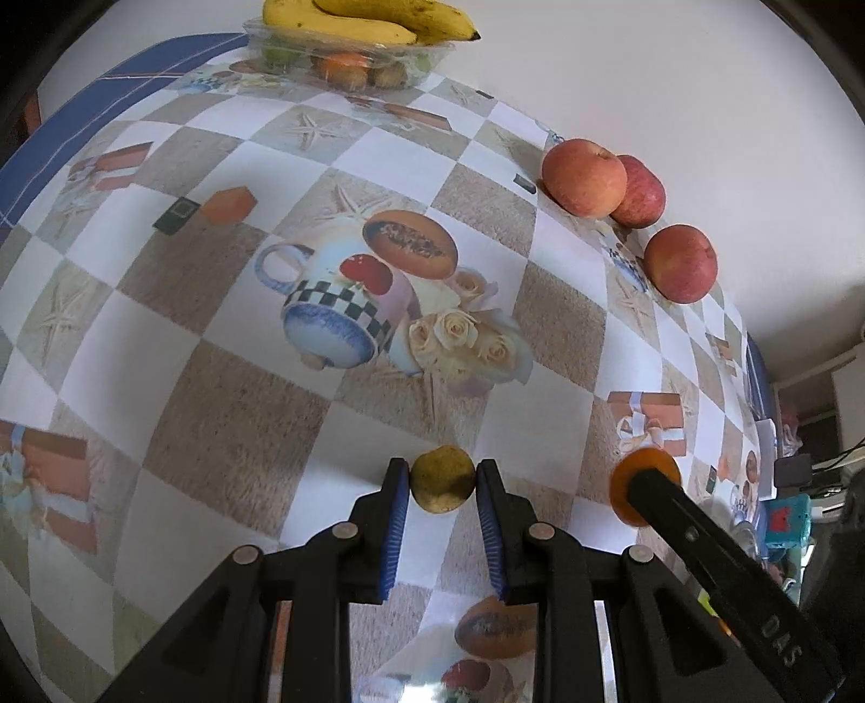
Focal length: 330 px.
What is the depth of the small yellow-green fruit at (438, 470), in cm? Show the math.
Actual span ~ 2.4 cm
Endpoints: (430, 450), (455, 509)
Apparent span = sqrt((455 - 430)**2 + (509 - 450)**2) = 64 px
Depth = focal length * actual span / apparent span = 330 * 2.4 / 64 = 12.4 cm
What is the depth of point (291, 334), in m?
0.13
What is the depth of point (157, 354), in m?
0.10
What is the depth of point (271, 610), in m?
0.06
